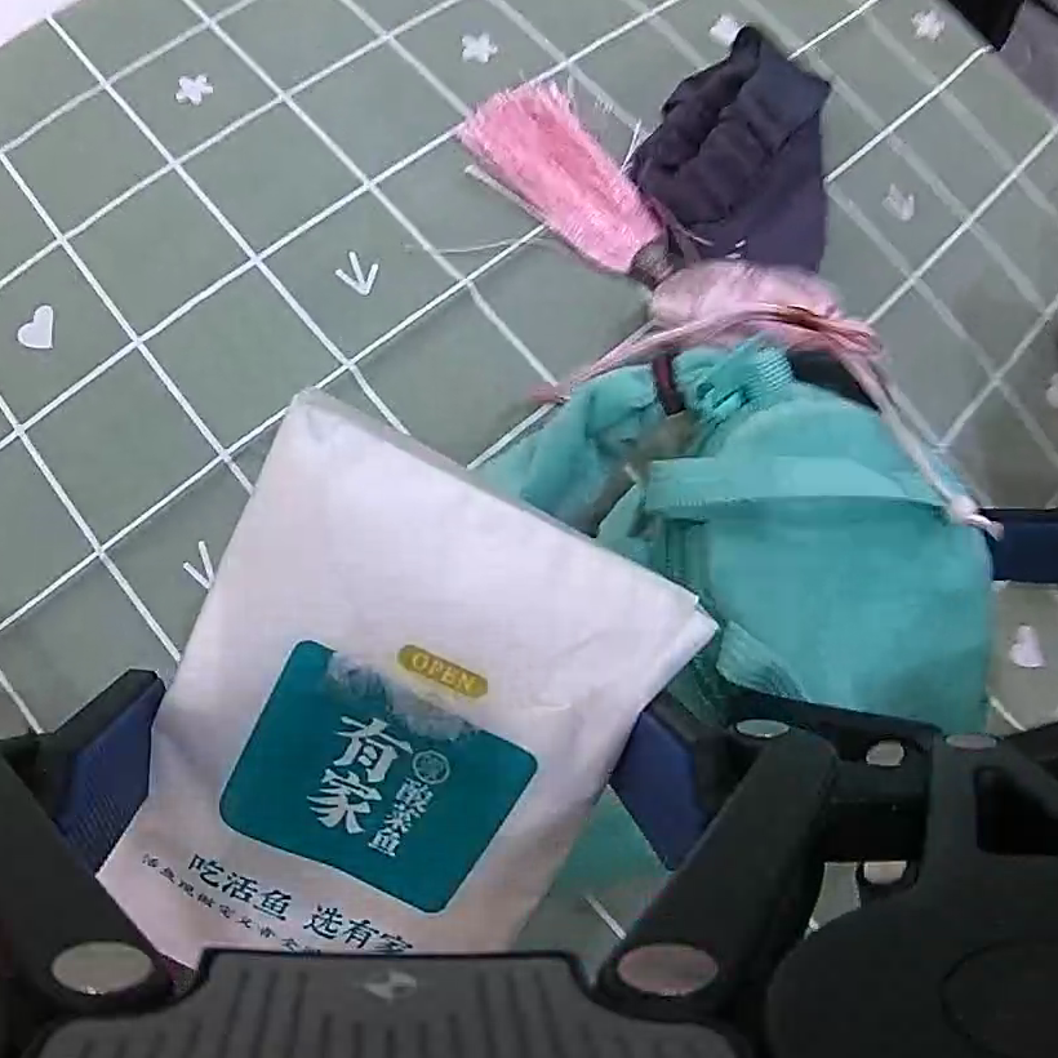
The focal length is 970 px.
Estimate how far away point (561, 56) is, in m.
0.332
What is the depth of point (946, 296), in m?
0.308
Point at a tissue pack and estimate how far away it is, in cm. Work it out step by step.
Location: (370, 706)
Opposite edges: (188, 643), (569, 847)
Apparent span = sqrt((569 - 188)^2 + (847 - 643)^2) = 432 px
Real span: about 5.8 cm
Distance from the camera = focal length * real span / apparent span = 970 * 5.8 / 432 = 13.0 cm
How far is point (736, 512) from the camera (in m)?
0.190
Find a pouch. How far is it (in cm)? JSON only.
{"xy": [810, 552], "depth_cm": 18.7}
